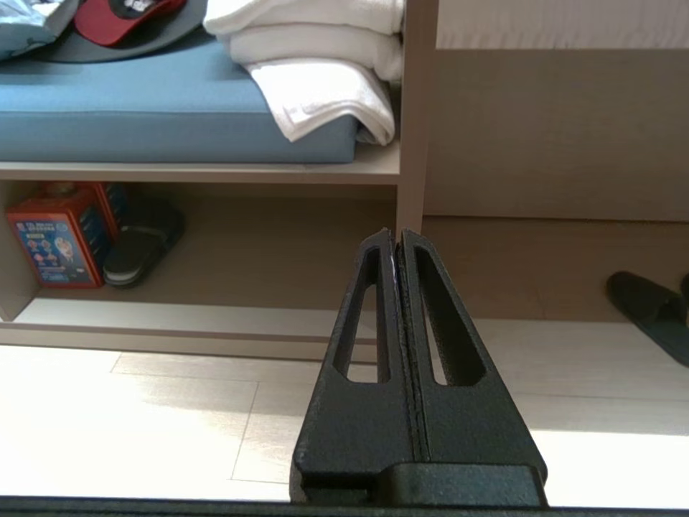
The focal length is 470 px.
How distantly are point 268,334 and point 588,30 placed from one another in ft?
2.320

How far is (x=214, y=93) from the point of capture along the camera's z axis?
2.261 ft

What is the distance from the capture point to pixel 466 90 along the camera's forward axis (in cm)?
109.8

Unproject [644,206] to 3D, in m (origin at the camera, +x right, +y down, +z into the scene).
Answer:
(0.796, -0.138, 1.222)

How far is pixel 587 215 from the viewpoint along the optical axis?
49.59 inches

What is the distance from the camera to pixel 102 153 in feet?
2.358

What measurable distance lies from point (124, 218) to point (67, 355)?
32.7 cm

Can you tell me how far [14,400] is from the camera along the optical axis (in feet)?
3.015

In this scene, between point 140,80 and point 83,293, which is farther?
point 83,293

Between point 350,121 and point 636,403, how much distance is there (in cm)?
72.0

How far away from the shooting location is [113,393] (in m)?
0.917

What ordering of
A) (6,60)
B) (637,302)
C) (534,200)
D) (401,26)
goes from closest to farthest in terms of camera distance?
(401,26)
(6,60)
(637,302)
(534,200)

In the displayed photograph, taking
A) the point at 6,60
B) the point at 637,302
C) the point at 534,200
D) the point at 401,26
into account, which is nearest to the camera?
the point at 401,26

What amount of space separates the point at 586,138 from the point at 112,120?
40.68 inches

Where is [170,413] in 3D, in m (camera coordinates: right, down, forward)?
(-0.325, 0.289, 0.880)

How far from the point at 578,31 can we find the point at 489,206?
30.10 inches

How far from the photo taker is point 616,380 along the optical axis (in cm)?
88.0

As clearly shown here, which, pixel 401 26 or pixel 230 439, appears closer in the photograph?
pixel 401 26

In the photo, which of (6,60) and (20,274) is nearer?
(6,60)

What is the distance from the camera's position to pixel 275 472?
0.782m

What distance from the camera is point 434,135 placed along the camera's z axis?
1.161 meters

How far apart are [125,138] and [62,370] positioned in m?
0.548

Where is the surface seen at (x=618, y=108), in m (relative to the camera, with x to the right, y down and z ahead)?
(0.641, -0.352, 1.080)
